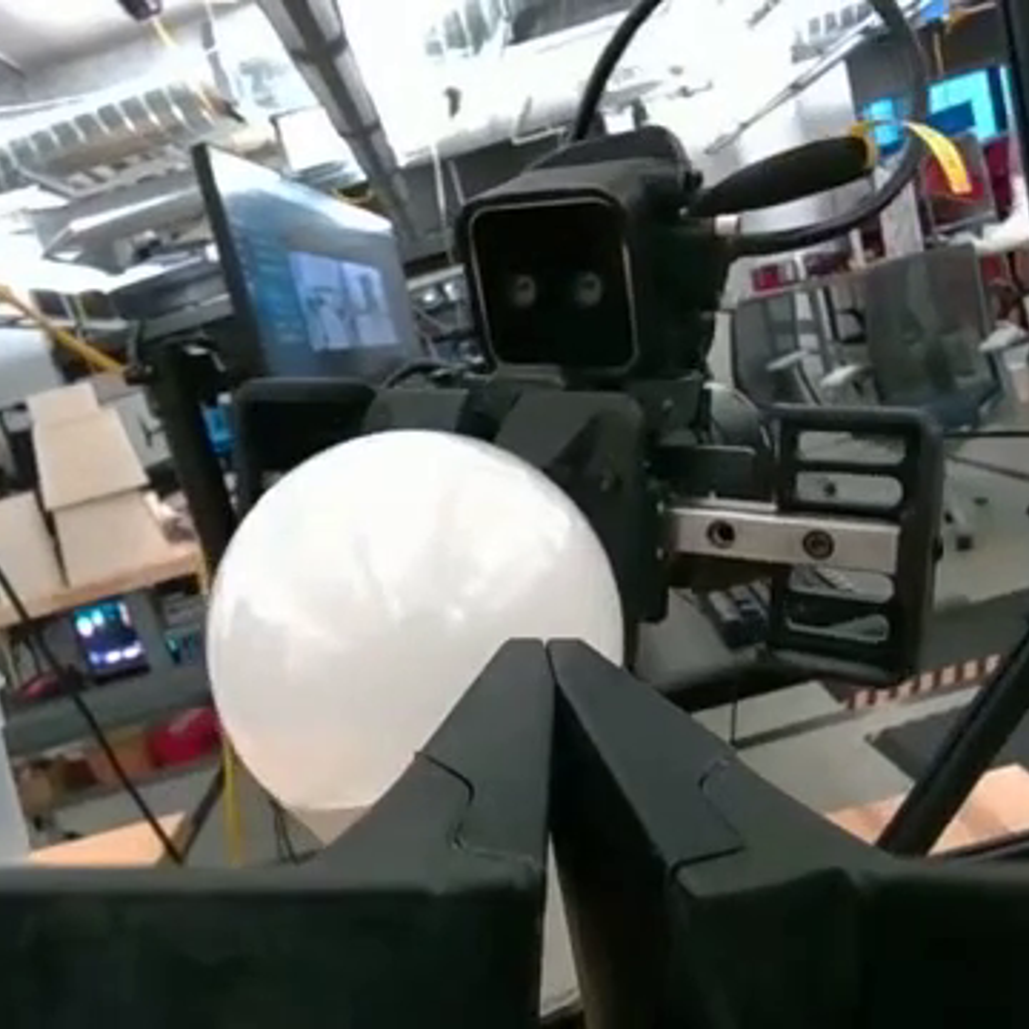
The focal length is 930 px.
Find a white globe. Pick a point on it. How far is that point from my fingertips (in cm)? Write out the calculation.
Where the fingertips would meet: pixel (556, 685), depth: about 11.0 cm
White globe: pixel (415, 553), depth: about 13.2 cm
Ahead = object depth - fingertip depth = 13.2 - 11.0 = 2.2 cm
Right of the fingertips: about -1.8 cm
Down from the fingertips: about -1.5 cm
Total distance = sqrt(ahead^2 + right^2 + down^2) = sqrt(2.2^2 + (-1.8)^2 + (-1.5)^2) = 3.2 cm
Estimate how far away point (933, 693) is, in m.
2.323
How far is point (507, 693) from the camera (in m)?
0.087
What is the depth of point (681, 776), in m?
0.070
